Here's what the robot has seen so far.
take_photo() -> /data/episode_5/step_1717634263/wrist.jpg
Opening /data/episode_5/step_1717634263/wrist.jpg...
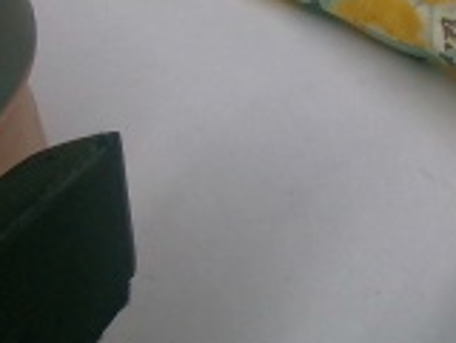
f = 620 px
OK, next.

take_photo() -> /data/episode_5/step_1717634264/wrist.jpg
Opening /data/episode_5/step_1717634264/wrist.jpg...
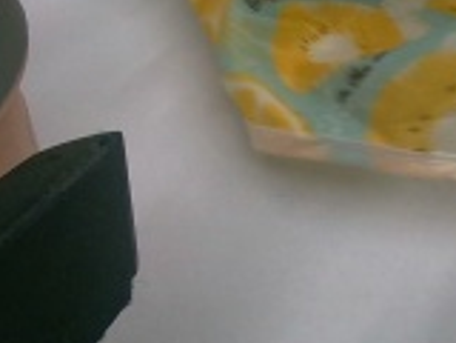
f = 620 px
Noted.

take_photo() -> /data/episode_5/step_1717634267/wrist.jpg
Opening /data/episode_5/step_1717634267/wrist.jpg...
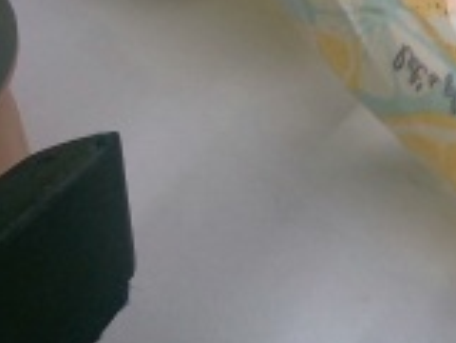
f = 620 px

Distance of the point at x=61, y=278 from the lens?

7.7 cm, roughly.

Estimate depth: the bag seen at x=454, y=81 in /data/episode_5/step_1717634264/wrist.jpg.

The bag seen at x=454, y=81 in /data/episode_5/step_1717634264/wrist.jpg sits about 20.2 cm away.

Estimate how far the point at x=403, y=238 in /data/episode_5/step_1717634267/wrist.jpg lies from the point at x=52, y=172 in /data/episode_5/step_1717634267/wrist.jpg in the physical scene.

Roughly 12.6 cm in a straight line.

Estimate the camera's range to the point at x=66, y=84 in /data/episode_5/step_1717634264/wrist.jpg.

Its depth is about 22.6 cm.

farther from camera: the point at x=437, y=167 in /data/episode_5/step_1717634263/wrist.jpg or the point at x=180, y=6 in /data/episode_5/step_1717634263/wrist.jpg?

The farther one is the point at x=180, y=6 in /data/episode_5/step_1717634263/wrist.jpg.

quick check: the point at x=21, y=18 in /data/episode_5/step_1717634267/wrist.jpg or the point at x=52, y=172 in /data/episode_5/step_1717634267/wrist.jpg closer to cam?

The point at x=52, y=172 in /data/episode_5/step_1717634267/wrist.jpg, by the look of it.

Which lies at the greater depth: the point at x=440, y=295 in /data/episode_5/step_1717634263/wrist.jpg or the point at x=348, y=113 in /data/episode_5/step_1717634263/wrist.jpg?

My answer is the point at x=348, y=113 in /data/episode_5/step_1717634263/wrist.jpg.

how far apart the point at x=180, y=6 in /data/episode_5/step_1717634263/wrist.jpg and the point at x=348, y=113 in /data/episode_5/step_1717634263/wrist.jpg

About 8.1 cm apart.

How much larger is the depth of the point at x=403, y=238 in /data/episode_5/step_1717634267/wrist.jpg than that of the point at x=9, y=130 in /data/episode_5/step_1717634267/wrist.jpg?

The point at x=403, y=238 in /data/episode_5/step_1717634267/wrist.jpg sits 6.0 cm further back.

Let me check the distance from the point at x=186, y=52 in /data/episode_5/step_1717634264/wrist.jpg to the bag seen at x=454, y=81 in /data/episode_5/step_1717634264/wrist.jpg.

Estimated: 9.7 cm.

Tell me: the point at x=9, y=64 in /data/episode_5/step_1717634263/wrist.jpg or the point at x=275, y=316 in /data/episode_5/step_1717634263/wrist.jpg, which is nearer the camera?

The point at x=9, y=64 in /data/episode_5/step_1717634263/wrist.jpg, I think.

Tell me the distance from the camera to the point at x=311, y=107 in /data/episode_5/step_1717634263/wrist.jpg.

Looks like 21.0 cm.

